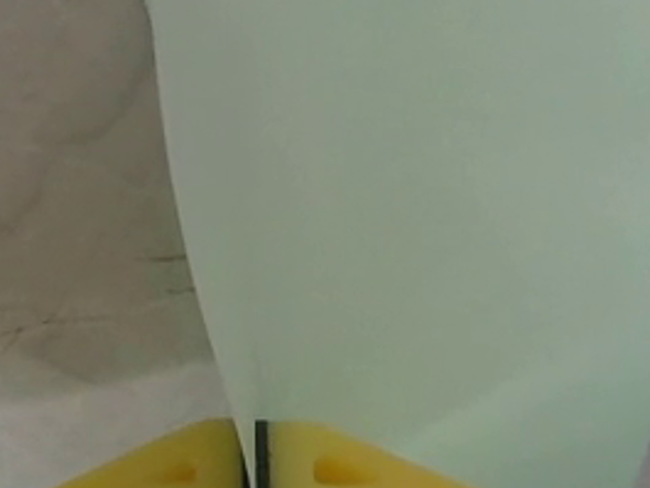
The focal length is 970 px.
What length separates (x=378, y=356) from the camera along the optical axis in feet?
0.385

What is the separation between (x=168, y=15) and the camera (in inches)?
3.40

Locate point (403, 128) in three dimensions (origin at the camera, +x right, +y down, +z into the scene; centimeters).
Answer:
(0.8, -1.2, 10.2)

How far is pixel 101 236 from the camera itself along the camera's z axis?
0.314 ft

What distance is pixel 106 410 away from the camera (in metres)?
0.107

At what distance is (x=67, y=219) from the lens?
0.093 meters

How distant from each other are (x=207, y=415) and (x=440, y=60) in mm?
48

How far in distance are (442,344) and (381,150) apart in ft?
0.096

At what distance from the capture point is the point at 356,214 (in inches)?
4.15

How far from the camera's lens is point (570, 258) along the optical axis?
12.1 centimetres

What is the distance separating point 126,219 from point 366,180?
2.6 cm

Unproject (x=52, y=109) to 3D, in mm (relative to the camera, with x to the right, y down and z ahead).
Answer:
(-25, -12, 87)

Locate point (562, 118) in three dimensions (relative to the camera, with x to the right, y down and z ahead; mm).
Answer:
(26, -14, 109)

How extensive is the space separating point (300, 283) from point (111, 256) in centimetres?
2.2

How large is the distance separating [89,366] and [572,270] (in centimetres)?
5.9

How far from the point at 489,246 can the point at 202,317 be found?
1.35 inches

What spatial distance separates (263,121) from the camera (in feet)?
0.313

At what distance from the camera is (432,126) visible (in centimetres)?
10.3
